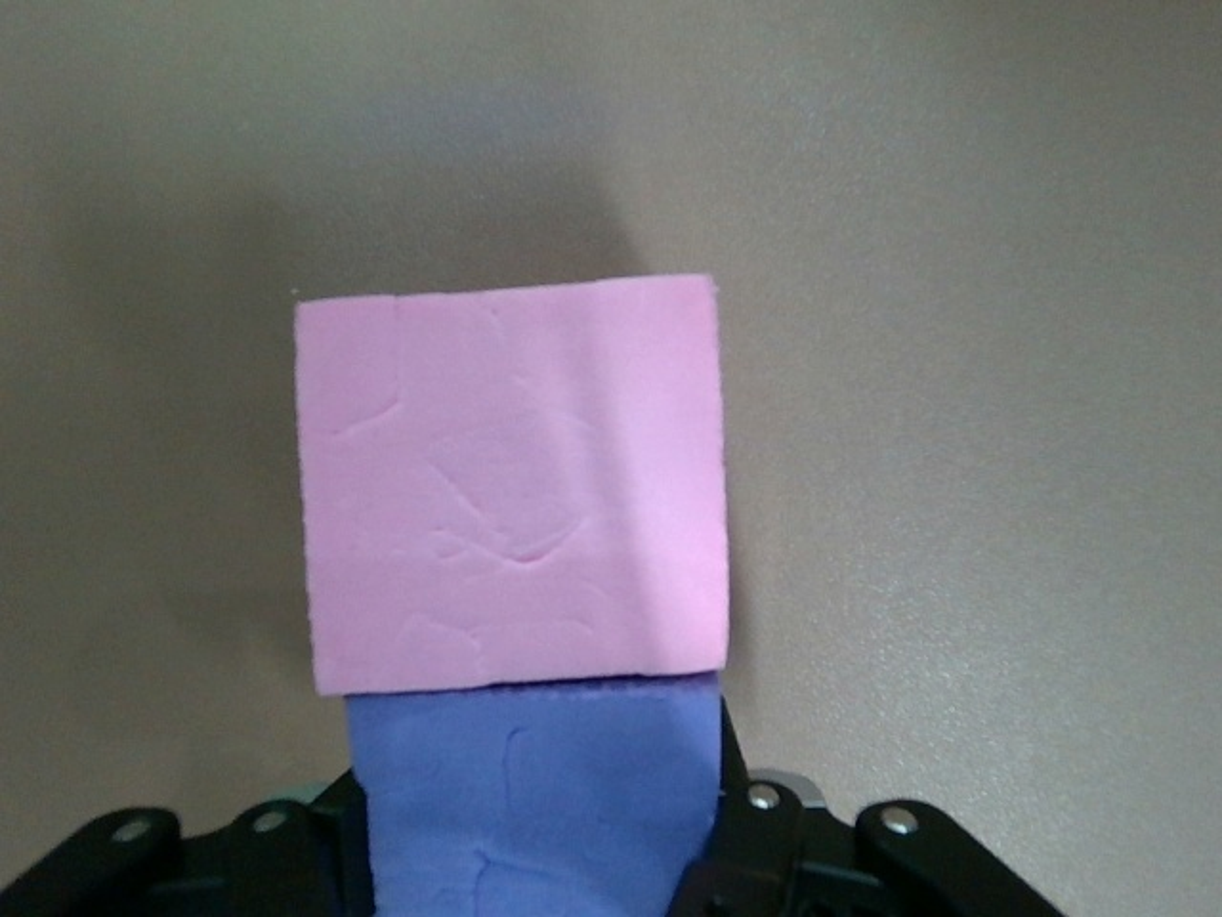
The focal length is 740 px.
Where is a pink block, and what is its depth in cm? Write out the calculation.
Position in the image: (516, 476)
Opposite edges: (304, 497), (722, 473)
Span in the image = √((722 - 304)² + (497 - 473)²) = 419 px
True span ≈ 6.0 cm
Depth = focal length × true span / span in the image = 740 × 6.0 / 419 = 10.6 cm
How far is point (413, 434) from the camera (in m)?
0.11
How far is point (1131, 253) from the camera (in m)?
0.16
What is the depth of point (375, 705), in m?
0.11
